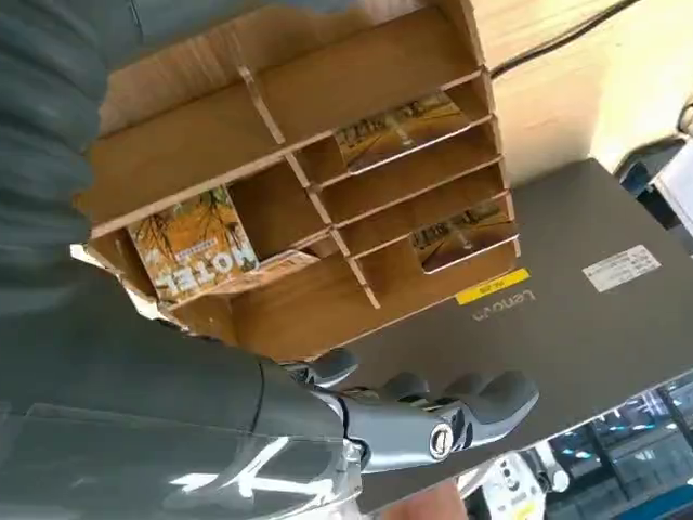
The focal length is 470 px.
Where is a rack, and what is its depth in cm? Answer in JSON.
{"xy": [247, 140], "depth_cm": 22.2}
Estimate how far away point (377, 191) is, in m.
0.26
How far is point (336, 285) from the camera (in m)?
0.32
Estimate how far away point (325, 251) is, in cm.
32.4
